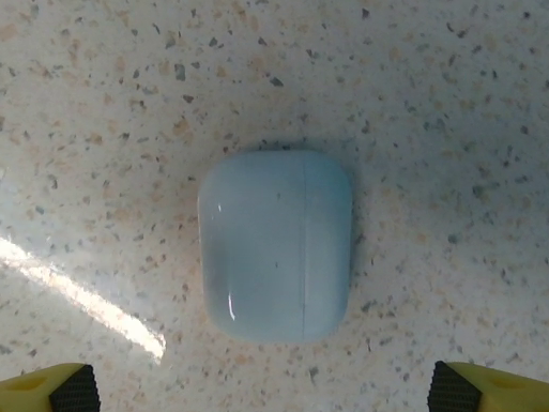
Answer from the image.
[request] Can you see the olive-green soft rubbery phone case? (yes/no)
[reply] no
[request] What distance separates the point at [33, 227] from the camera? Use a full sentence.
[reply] The range from the camera to the point at [33, 227] is 13.0 centimetres.
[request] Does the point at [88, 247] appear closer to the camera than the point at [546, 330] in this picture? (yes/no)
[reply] yes
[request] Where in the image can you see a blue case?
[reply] [275, 245]
